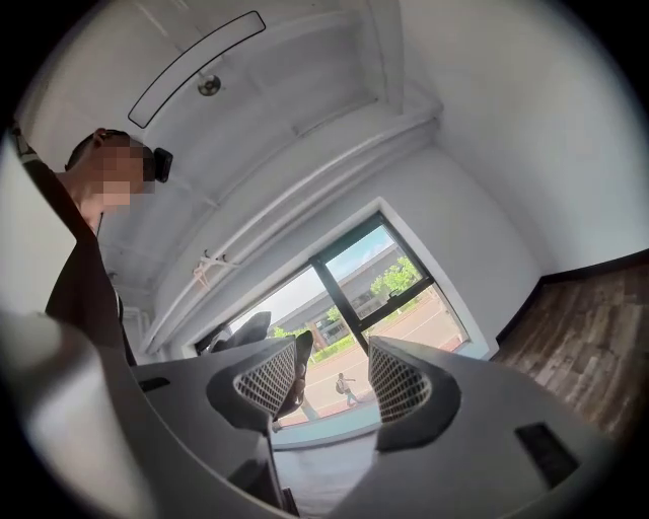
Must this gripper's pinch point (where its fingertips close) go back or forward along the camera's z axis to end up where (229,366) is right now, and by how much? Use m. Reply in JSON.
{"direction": "back", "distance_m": 0.046}

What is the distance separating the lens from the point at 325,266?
1525 millimetres

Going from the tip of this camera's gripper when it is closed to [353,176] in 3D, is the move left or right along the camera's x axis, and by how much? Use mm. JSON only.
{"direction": "right", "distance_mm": 220}

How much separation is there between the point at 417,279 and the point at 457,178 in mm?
1030

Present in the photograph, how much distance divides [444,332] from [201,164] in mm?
3091

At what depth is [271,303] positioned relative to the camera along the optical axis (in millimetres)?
1659

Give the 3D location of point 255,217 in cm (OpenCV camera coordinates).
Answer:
(-49.9, -30.9, 97.8)

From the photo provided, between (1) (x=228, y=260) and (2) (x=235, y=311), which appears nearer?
(1) (x=228, y=260)

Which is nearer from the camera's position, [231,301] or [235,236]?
[235,236]

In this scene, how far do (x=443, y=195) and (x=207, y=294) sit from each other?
250.7cm

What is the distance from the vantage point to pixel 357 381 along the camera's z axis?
4.195 feet

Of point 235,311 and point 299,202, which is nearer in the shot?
point 299,202

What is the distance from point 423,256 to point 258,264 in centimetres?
149.4

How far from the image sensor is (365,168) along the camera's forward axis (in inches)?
45.27

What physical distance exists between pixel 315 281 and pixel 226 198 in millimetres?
1533

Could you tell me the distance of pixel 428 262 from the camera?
1138 mm

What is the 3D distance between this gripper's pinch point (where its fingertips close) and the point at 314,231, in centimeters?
124.7

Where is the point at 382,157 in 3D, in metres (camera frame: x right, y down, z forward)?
(0.471, -0.895, 1.122)

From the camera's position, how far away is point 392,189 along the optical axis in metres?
1.202

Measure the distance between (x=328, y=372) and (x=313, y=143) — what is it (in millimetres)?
2442

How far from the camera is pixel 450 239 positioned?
0.993 m

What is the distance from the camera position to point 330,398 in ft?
4.330

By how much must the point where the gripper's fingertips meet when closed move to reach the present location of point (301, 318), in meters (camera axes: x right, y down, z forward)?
(-0.263, 0.538, 1.429)

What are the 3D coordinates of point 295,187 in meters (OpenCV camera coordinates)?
(-0.212, -0.499, 0.946)

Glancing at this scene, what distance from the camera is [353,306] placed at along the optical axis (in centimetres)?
143.4
